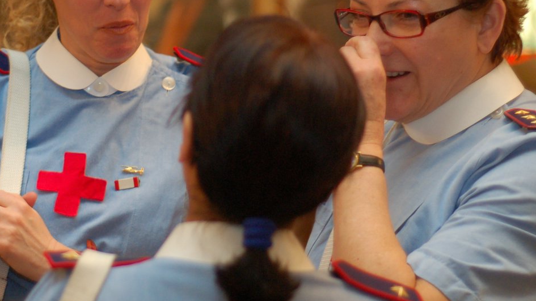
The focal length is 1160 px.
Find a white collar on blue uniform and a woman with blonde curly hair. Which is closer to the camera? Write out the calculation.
White collar on blue uniform: at (227, 246), depth ≈ 110.8 cm
Woman with blonde curly hair: at (70, 100), depth ≈ 149.7 cm
Depths: 110.8 < 149.7
Closer: white collar on blue uniform
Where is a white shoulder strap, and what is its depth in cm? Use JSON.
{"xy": [9, 160], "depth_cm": 143.5}
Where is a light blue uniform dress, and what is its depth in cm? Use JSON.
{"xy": [55, 132], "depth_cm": 148.0}
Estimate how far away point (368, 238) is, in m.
1.232
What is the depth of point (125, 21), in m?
1.505
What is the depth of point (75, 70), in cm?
151.1
